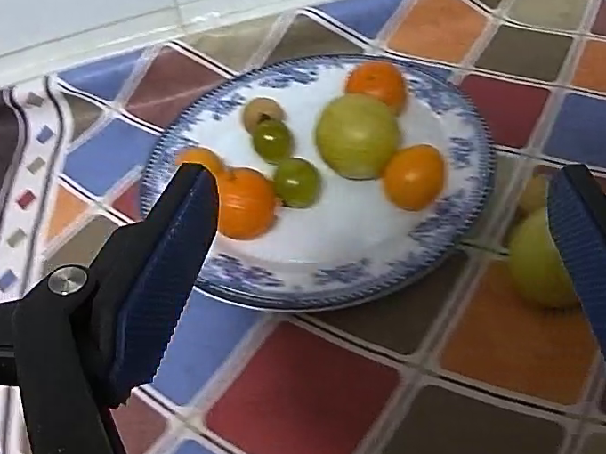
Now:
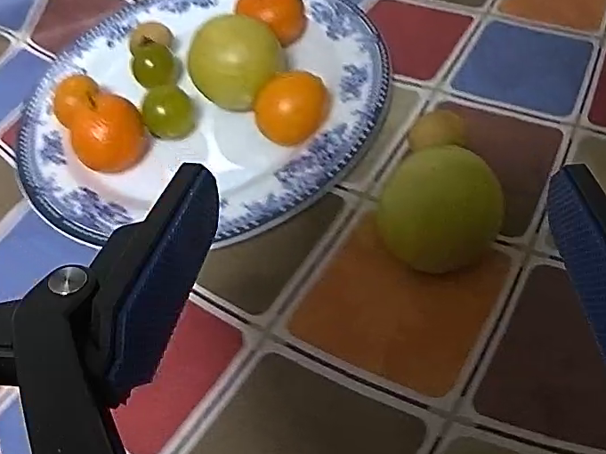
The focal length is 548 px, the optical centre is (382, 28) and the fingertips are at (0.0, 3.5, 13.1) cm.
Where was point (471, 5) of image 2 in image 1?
[546, 79]
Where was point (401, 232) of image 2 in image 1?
[533, 277]
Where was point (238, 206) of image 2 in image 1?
[382, 264]
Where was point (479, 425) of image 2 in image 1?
out of view
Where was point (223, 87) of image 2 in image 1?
[350, 160]
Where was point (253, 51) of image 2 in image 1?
[376, 127]
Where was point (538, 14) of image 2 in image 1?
[605, 85]
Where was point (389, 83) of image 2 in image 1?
[493, 152]
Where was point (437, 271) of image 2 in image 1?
[561, 305]
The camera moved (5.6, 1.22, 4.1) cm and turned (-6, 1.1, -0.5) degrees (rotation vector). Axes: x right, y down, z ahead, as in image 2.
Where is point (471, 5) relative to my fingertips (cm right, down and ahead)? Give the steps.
In image 1: (546, 79)
Lens distortion: too large to triangulate
Depth ~ 35.1 cm
Right of the camera = (x - centre x) * depth / focal length = (471 - 382) * 35.1 / 548 = 5.7 cm
Down from the camera = (y - centre y) * depth / focal length = (5 - 28) * 35.1 / 548 = -1.5 cm
Offset = (right, down, depth) - fingertips = (5.7, -1.5, 35.1) - (0.0, 3.5, 13.1) = (5.7, -5.0, 22.0) cm
Is that point where the fingertips would close? no
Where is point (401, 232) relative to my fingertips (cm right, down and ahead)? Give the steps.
In image 1: (533, 277)
Lens distortion: too large to triangulate
Depth ~ 19.0 cm
Right of the camera ~ 0.7 cm
Down from the camera ~ 7.4 cm
Offset = (right, down, depth) - fingertips = (0.7, 7.4, 19.0) - (0.0, 3.5, 13.1) = (0.7, 3.9, 5.9) cm
Is that point where the fingertips would close? no
